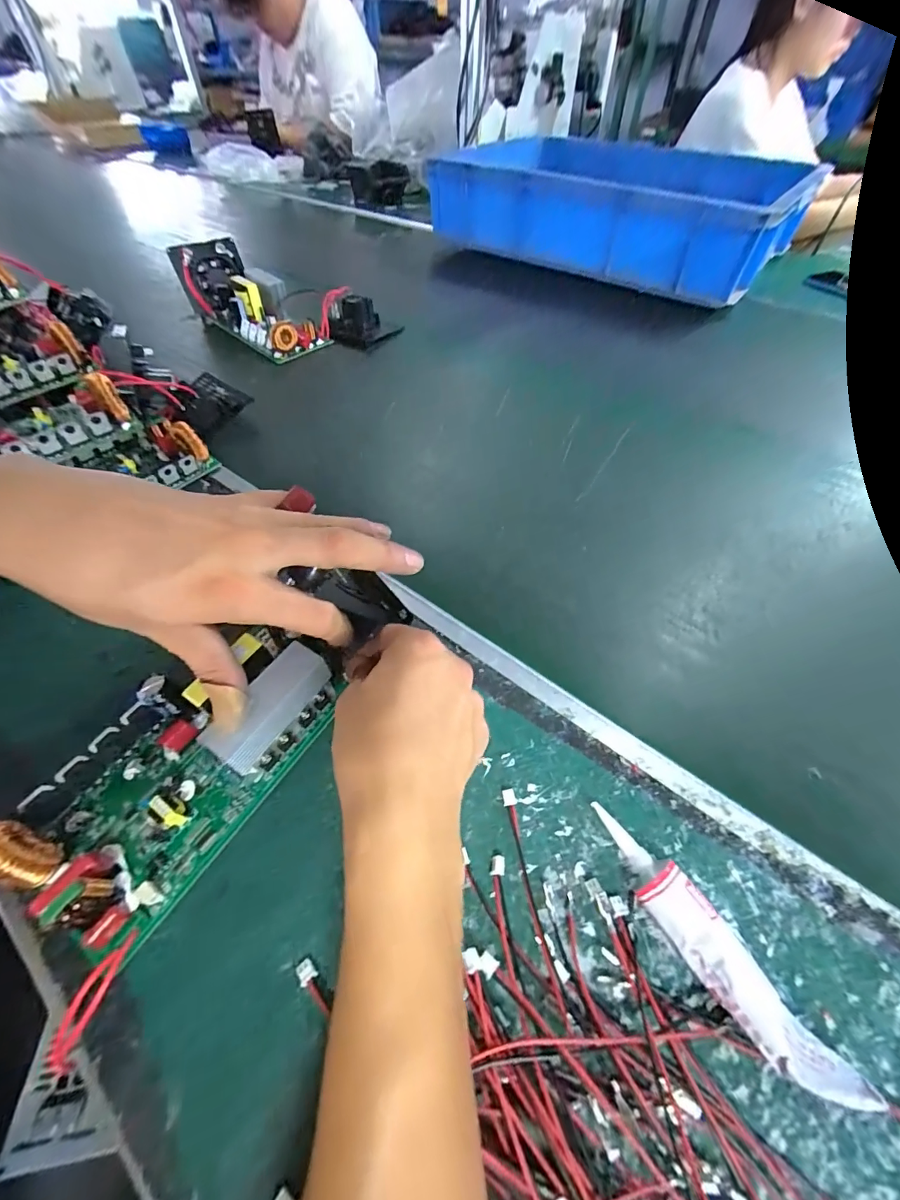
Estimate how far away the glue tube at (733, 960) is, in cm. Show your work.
Edge pixels: (590, 803), (865, 1111)
Physical size ~ 19.0 cm
Size in the image = sqrt((865 - 590)**2 + (1111 - 803)**2) = 413 px
Focal length ~ 440 px
Distance = focal length * physical size / size in the image = 440 * 19.0 / 413 = 20.2 cm
